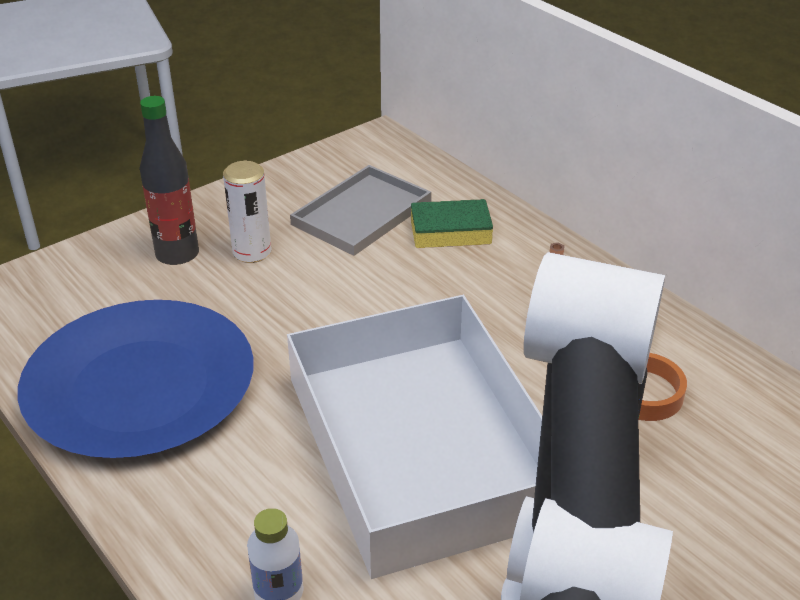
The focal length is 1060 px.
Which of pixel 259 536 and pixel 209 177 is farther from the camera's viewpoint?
pixel 209 177

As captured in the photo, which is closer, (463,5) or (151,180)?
(151,180)

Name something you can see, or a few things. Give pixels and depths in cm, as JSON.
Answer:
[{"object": "sponge", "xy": [451, 223], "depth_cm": 145.4}, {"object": "plate", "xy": [135, 378], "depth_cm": 125.1}]

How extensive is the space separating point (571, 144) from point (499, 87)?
5.79 inches

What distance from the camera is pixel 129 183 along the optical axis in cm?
283.1

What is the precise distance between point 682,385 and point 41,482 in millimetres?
1307

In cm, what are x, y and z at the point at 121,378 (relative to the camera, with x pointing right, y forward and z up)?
(-33.0, 125.1, -9.3)

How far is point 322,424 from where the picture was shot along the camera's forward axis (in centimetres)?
111.0

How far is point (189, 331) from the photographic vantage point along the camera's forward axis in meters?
1.308

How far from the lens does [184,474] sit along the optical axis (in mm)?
1139

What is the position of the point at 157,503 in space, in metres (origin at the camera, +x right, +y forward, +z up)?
(-0.254, 1.107, -0.213)

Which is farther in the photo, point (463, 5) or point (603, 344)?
point (463, 5)

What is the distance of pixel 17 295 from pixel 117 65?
3.786 feet

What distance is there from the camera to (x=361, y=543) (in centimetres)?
104.0

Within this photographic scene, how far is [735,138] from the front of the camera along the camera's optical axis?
120.5 centimetres

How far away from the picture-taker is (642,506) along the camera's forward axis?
1104mm

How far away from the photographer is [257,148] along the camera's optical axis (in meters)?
2.973

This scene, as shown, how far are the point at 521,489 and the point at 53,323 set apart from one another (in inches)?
25.76
